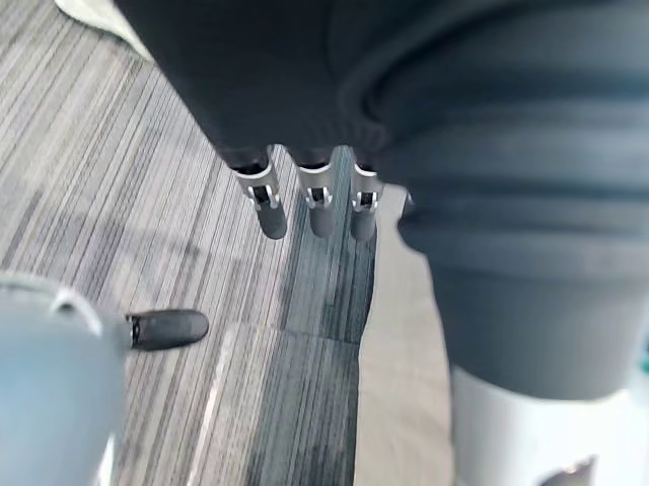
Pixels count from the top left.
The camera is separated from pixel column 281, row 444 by 543 mm.
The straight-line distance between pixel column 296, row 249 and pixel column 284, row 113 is 549 mm.
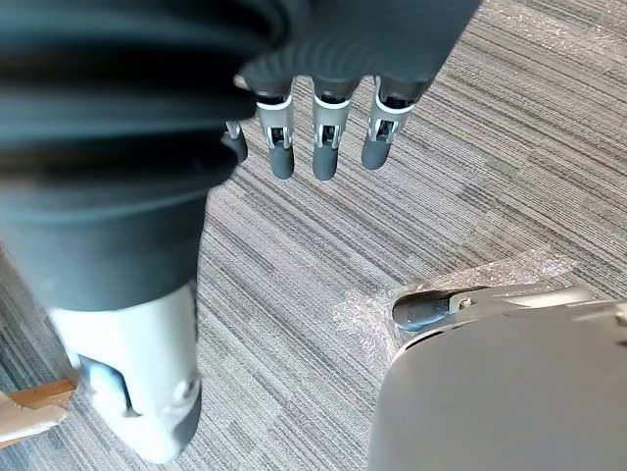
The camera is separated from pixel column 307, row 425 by 582 mm.
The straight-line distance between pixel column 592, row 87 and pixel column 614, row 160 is 131 mm.
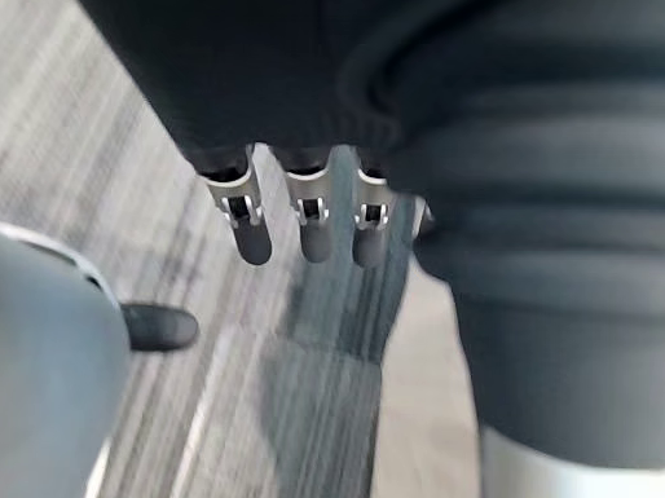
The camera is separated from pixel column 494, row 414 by 59 mm.
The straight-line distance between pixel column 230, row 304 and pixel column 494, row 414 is 525 mm.
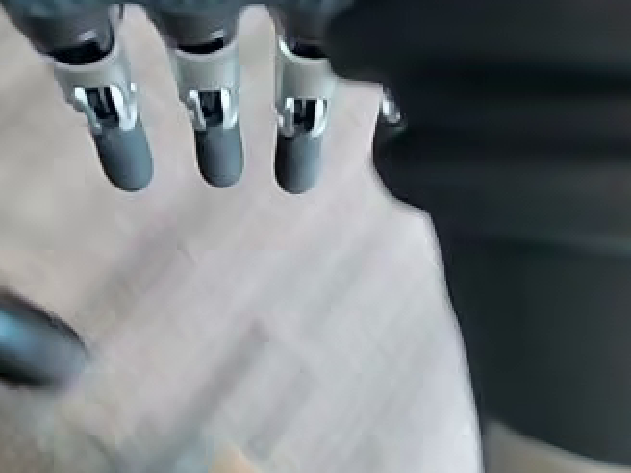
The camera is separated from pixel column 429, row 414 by 682 mm.
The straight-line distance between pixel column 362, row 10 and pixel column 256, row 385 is 555 mm.
